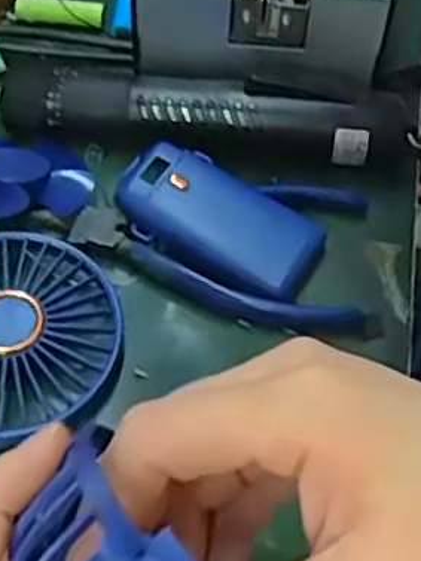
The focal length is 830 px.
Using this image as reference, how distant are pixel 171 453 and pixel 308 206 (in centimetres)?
20.8

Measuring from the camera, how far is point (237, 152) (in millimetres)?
401

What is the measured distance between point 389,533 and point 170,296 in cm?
18.2

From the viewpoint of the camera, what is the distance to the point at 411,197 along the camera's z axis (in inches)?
15.98

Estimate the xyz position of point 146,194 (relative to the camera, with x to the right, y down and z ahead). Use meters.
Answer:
(-0.029, -0.039, 0.377)

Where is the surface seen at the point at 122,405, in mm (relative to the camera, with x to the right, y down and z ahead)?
(-34, 48, 347)

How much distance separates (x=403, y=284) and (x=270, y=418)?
0.599ft

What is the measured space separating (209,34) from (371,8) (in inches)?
3.16

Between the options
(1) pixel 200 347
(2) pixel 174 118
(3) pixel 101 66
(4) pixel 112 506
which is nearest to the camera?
(4) pixel 112 506

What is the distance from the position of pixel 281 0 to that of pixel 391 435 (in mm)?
239

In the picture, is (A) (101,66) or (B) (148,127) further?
(A) (101,66)

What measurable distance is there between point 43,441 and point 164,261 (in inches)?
6.28

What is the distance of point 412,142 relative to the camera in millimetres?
401

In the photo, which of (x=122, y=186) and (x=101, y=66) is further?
(x=101, y=66)

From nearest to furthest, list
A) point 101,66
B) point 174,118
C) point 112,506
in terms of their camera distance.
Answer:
point 112,506
point 174,118
point 101,66

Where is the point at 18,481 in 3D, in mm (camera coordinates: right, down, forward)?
(-45, 47, 214)

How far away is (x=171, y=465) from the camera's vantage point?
8.37 inches

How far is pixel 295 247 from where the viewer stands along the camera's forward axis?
370 mm

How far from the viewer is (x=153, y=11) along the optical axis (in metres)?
0.387

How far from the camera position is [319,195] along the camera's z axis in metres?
0.398

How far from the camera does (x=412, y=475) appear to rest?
21.2 centimetres

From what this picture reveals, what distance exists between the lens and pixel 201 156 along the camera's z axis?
392mm

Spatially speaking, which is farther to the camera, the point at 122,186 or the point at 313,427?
the point at 122,186
